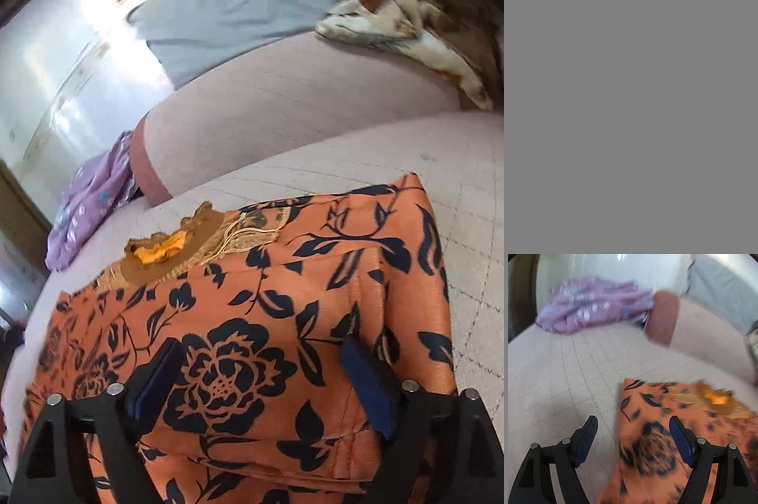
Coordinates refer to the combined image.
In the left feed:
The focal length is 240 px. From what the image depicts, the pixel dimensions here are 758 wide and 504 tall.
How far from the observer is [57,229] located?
47.3 cm

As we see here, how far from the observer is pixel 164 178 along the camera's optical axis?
0.44 metres

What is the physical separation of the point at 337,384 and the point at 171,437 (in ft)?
0.29

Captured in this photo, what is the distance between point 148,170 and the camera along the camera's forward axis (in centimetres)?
44.0

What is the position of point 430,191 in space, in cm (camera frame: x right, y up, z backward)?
(16.4, 6.0, -16.9)

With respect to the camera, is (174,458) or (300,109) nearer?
(174,458)

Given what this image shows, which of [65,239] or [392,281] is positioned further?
[65,239]

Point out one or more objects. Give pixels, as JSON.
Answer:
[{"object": "brown-and-white cloth", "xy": [411, 36]}, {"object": "pale quilted bed", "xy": [496, 216]}]

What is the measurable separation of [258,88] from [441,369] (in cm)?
41.4

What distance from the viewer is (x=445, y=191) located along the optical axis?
16.0cm

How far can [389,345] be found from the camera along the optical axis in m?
0.09

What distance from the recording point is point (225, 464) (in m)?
0.08

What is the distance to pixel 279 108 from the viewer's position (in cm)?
32.6

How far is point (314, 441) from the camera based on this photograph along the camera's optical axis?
0.07 meters

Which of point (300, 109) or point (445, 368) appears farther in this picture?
point (300, 109)

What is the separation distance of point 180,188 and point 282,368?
414mm

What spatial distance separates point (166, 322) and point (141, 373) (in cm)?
7.3

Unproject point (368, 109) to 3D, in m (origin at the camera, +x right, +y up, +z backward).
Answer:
(0.170, 0.217, -0.279)
